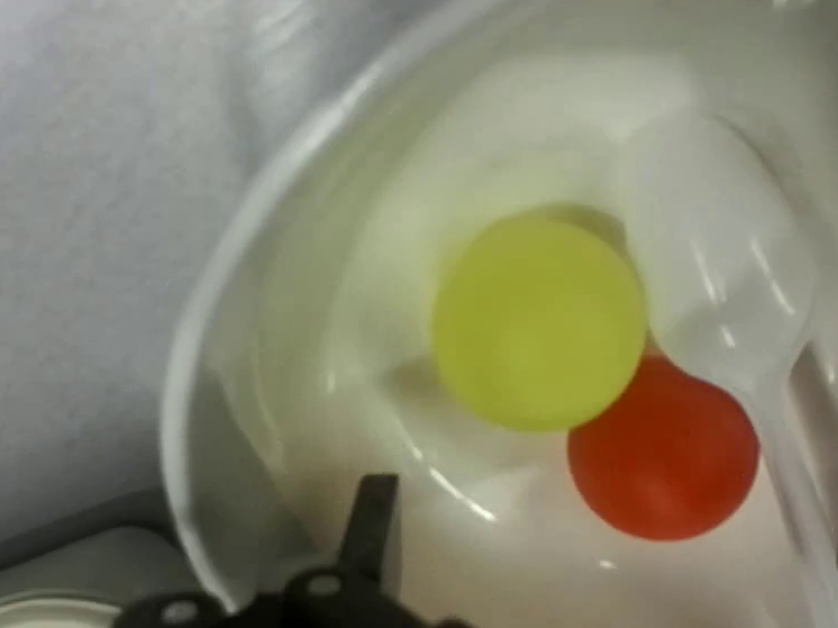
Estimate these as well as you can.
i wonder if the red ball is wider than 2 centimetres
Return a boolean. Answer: True
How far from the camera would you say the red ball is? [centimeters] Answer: The red ball sits about 16.8 centimetres away.
